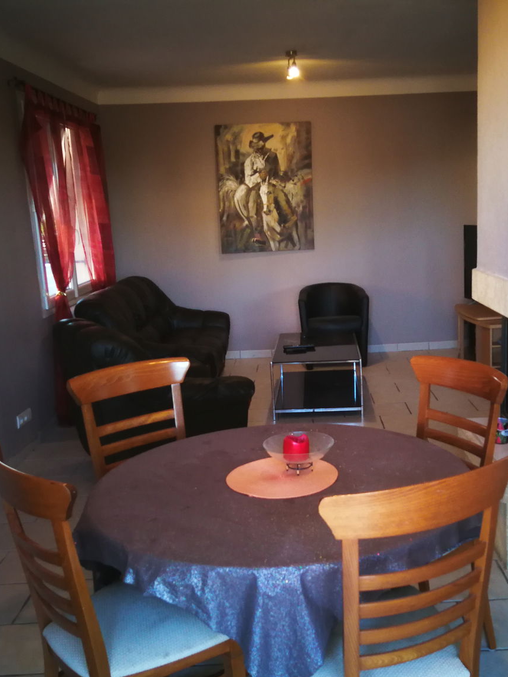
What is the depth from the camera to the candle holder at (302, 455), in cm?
206.5
